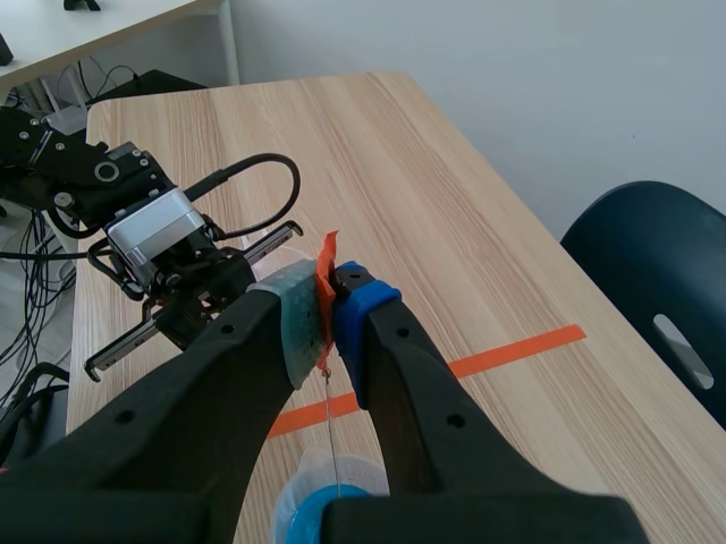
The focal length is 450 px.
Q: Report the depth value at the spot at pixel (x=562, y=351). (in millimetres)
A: 492
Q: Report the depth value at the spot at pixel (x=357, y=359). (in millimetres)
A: 106
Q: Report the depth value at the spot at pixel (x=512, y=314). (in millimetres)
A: 522
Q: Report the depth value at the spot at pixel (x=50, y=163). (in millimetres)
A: 296
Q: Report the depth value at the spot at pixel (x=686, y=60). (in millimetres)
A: 775
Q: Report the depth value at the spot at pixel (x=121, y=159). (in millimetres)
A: 312
